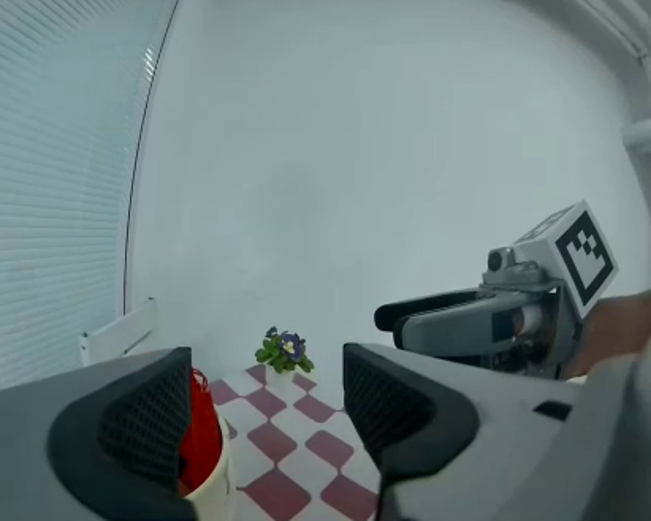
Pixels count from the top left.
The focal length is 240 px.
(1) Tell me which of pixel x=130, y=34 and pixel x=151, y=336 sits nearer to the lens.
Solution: pixel x=130, y=34
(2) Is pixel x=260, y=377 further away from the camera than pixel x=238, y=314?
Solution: no
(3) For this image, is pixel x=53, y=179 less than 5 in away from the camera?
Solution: no
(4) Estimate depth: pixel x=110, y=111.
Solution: ~15.8 in
